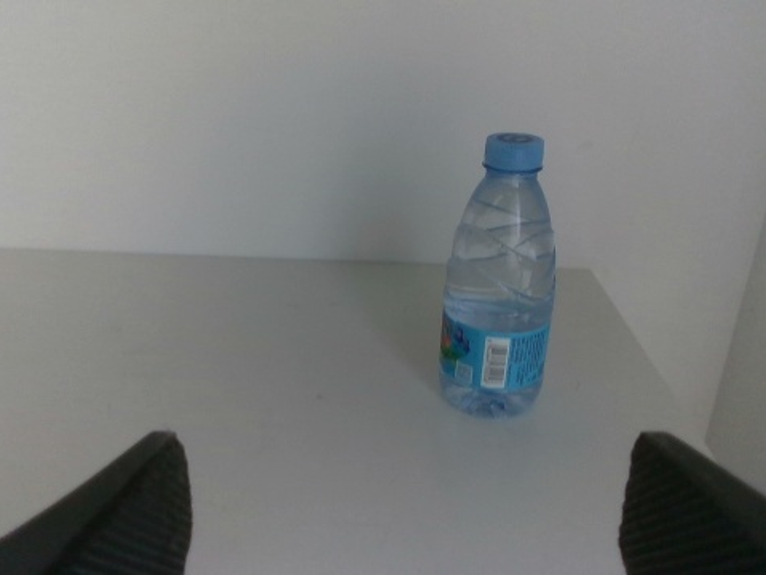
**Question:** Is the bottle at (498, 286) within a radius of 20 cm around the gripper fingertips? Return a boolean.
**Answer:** false

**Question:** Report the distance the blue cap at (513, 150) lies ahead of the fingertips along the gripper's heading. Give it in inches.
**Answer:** 11.3 in

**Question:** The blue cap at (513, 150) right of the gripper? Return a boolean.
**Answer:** true

